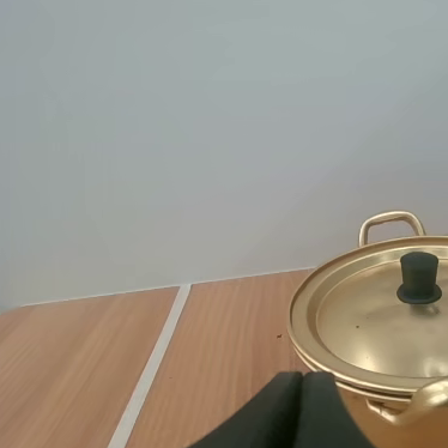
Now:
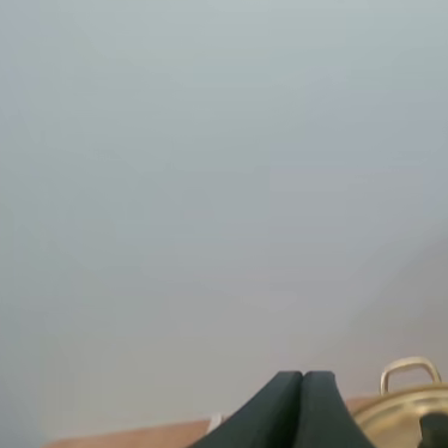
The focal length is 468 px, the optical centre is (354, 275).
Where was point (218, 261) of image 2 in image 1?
[177, 105]
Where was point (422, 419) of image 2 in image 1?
[403, 259]
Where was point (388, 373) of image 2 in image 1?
[368, 225]
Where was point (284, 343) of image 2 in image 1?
[255, 203]
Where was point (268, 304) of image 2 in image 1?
[236, 158]
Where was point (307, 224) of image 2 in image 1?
[278, 61]
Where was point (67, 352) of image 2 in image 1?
[13, 211]
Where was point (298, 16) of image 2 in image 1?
out of view
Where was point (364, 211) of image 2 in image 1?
[344, 46]
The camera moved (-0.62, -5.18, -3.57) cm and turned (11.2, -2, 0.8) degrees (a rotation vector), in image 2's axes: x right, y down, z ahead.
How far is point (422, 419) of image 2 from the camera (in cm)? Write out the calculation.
In image 1: (403, 259)
Lens distortion: small
With the camera's turn undone = (403, 259) rotated by (-11.2, 2, -0.8) degrees = (421, 350)
Parallax in y = 350 - 419 = -69 px
Pixels from centre = 350 - 275 = 75 px
Depth = (focal length × move down - pixels from centre × move ahead) / parallax = (468 × (-5.18) - 75 × (-3.57)) / (-69) = (-2424.24 - (-267.75)) / (-69) = -2156.49 / (-69) = 31.3 cm
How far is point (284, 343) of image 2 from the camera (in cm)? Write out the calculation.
In image 1: (255, 203)
Lens distortion: small
With the camera's turn undone = (255, 203) rotated by (-11.2, 2, -0.8) degrees = (273, 296)
Parallax in y = 296 - 343 = -47 px
Pixels from centre = 296 - 275 = 21 px
Depth = (focal length × move down - pixels from centre × move ahead) / parallax = (468 × (-5.18) - 21 × (-3.57)) / (-47) = (-2424.24 - (-74.97)) / (-47) = -2349.27 / (-47) = 50.0 cm
